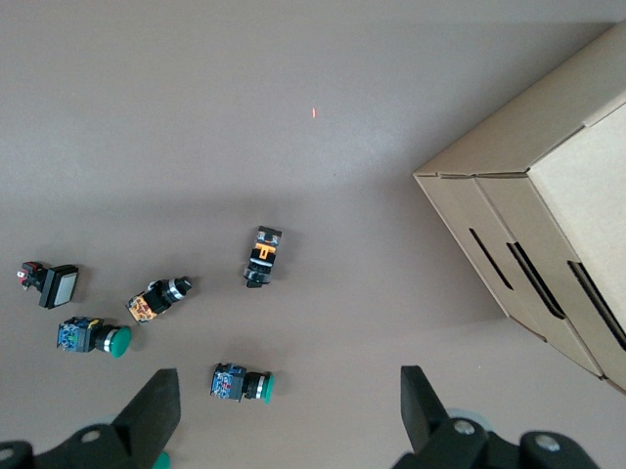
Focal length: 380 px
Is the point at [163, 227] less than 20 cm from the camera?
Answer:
No.
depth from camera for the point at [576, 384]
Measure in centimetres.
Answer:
54.1 cm.
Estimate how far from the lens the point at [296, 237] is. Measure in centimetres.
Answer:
49.0 cm.
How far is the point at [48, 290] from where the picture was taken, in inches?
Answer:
17.8 in.
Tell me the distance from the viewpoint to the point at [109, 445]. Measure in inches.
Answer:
3.9 in.
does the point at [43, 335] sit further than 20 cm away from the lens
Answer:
Yes.
